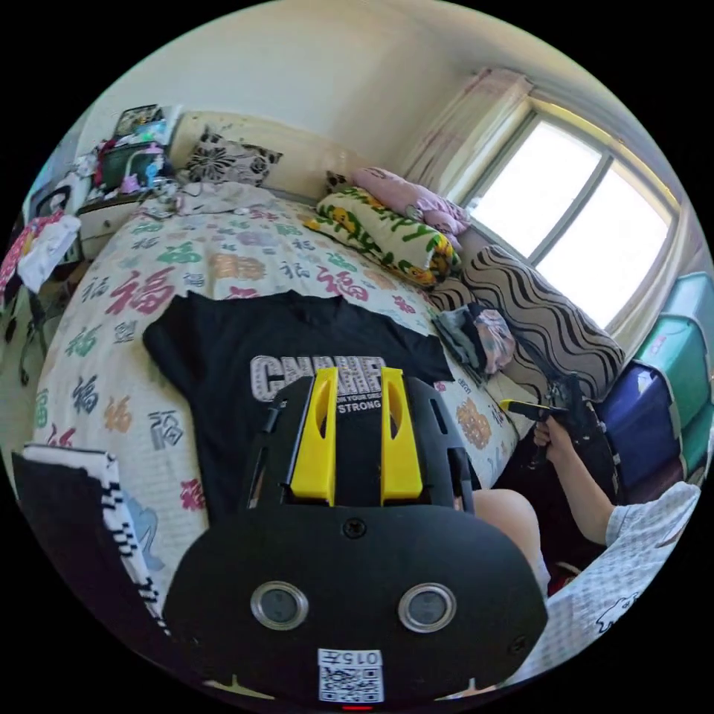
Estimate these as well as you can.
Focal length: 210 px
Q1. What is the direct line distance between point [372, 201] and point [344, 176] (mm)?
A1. 801

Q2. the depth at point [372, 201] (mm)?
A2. 1472

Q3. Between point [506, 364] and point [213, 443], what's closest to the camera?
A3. point [213, 443]

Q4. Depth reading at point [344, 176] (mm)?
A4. 1763

